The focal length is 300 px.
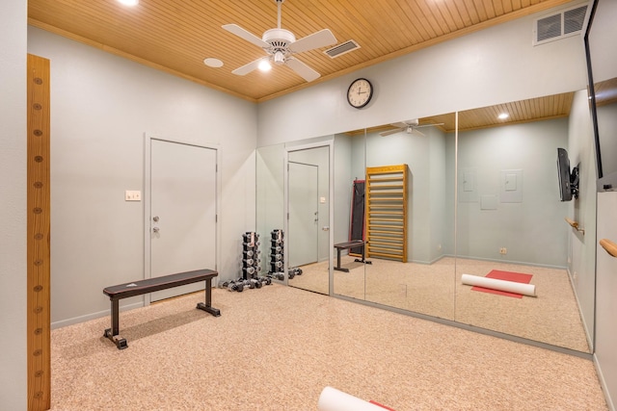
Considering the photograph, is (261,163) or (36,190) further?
(261,163)

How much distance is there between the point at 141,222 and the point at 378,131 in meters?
3.24

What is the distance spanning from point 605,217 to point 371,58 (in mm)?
2936

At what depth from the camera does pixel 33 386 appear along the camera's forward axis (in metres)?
1.84

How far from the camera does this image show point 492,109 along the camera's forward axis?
3.04m

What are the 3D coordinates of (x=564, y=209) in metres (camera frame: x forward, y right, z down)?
(2.76, 2.35, 0.04)

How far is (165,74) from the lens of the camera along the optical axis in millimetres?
4078

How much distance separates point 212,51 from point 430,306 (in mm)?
3969

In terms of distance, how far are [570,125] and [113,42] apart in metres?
4.76

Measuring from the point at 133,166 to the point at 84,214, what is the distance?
2.57 ft

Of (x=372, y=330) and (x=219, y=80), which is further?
(x=219, y=80)

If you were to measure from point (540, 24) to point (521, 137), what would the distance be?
1.03 m

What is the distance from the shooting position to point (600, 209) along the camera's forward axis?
2.26 m

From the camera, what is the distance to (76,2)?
8.95 ft

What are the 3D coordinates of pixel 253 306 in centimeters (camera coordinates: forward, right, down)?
(380, -70, 128)

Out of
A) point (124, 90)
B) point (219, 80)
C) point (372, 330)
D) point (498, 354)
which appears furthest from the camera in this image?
point (219, 80)

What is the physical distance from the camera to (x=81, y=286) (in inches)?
130

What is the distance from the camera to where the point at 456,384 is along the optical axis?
217 centimetres

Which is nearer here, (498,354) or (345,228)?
(498,354)

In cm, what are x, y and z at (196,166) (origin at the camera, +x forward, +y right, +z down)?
(441, -165, -57)

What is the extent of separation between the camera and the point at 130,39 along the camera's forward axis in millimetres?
3361

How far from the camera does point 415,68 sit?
11.7 ft

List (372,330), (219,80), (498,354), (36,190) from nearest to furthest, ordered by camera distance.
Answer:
1. (36,190)
2. (498,354)
3. (372,330)
4. (219,80)
